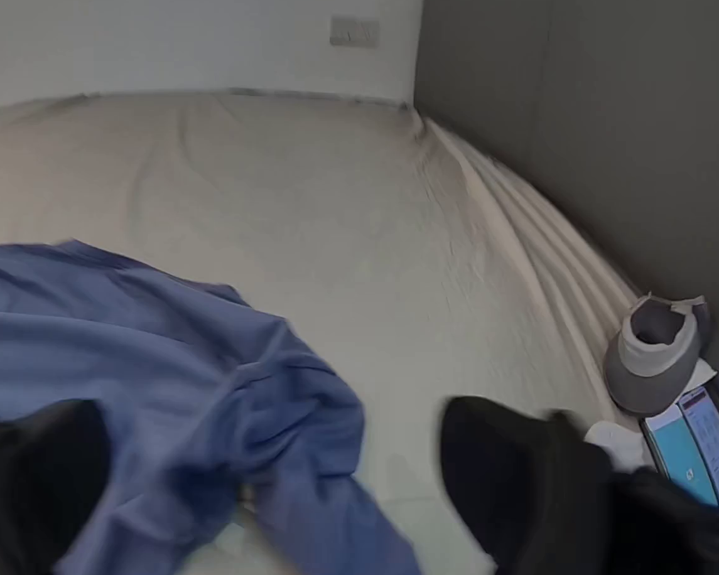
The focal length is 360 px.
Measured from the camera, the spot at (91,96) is 92.0 cm away.
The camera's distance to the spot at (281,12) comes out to 94.3 cm.
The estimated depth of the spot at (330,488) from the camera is 17.6 cm.
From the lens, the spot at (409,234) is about 45.0 cm away.
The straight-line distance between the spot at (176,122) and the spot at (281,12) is 61.6 cm.
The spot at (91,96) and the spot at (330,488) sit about 146.0 cm from each other.
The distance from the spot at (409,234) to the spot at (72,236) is 42.2 cm.
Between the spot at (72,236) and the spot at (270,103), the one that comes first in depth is the spot at (72,236).
